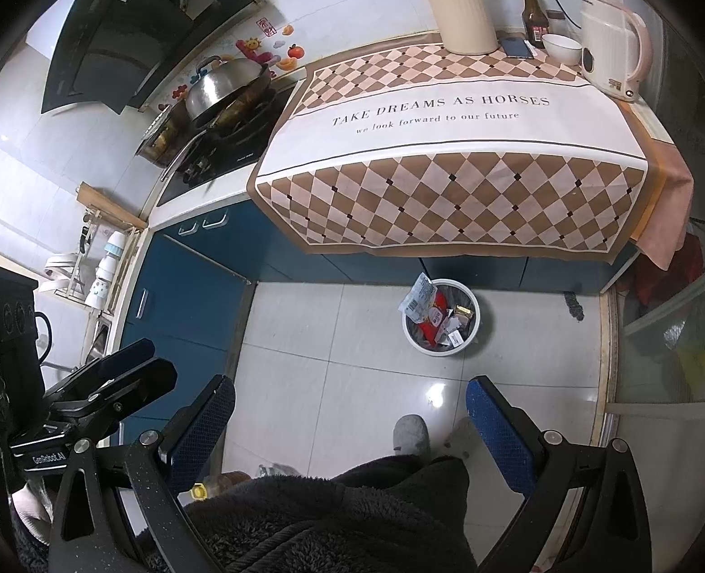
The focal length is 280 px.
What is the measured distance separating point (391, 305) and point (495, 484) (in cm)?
86.7

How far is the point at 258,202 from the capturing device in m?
0.66

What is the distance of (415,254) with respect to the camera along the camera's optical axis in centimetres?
70.6

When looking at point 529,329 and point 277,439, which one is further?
point 277,439

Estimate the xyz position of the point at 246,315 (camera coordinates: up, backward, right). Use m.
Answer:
(-0.163, -1.515, -0.605)

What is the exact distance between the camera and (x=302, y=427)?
1151 mm

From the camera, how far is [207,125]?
628mm

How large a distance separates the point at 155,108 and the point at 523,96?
150.8cm

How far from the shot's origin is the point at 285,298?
146.1 centimetres

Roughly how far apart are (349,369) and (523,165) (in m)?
1.02

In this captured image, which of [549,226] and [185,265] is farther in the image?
[185,265]

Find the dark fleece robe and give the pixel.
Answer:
(343, 523)

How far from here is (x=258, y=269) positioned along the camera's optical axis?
1.31 metres

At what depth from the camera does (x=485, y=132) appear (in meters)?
0.38

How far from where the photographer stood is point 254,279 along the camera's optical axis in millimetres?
1507

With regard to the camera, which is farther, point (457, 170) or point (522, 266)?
point (522, 266)

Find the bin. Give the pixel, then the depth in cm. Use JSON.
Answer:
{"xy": [441, 347], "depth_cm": 84.3}

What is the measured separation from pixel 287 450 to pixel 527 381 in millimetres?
1090

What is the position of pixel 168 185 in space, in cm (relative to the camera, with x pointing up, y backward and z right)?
(47.7, -101.9, -84.1)
